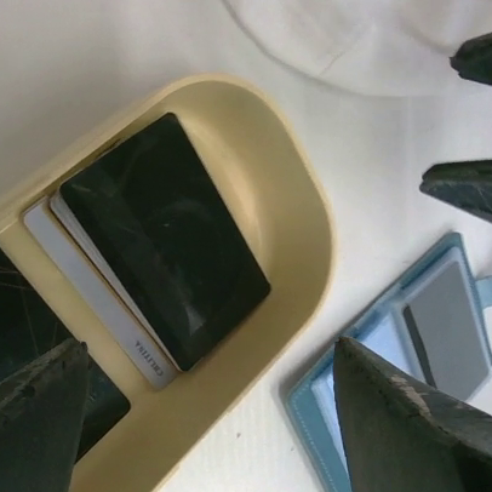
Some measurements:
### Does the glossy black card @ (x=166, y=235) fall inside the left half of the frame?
Yes.

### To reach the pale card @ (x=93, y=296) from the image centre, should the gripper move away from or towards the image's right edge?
Away from.

